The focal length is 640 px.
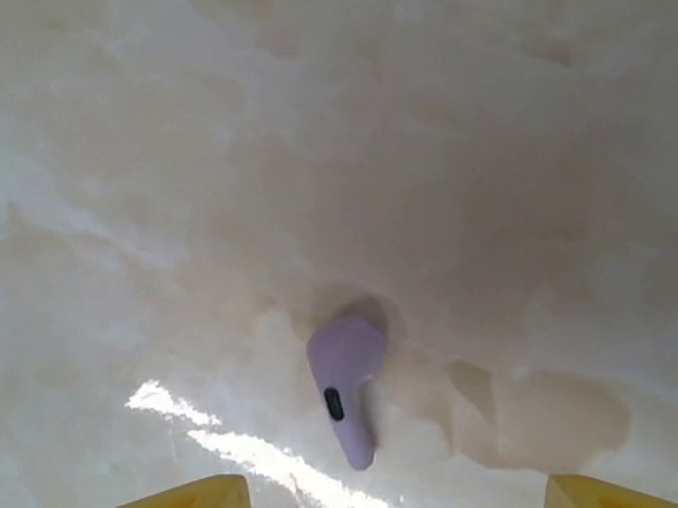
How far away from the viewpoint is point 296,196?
0.137 m

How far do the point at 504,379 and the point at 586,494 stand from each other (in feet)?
0.176

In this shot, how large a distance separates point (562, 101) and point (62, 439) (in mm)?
136

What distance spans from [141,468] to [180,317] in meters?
0.038

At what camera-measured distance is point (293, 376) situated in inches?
5.58

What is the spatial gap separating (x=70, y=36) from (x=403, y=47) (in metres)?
0.073

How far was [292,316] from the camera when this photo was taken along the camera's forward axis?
0.460 ft

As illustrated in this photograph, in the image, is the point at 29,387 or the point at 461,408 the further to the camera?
the point at 29,387

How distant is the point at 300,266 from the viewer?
0.454 ft

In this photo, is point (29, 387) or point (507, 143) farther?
point (29, 387)

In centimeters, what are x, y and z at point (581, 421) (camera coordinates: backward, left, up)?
(-13.0, -5.1, -3.5)

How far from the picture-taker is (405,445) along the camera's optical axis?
138 mm

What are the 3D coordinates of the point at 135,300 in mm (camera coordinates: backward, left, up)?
(-147, 45, -10)

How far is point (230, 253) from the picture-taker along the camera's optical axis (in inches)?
5.56

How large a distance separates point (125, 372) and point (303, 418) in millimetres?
43

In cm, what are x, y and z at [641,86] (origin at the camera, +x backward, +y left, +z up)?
(-12.0, -5.9, 3.3)

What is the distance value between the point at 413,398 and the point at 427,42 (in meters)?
0.075

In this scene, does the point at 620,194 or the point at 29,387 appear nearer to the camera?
the point at 620,194

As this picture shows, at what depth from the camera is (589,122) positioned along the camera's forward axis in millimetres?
123

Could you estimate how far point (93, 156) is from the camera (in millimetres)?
145

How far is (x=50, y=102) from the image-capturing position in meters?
0.146
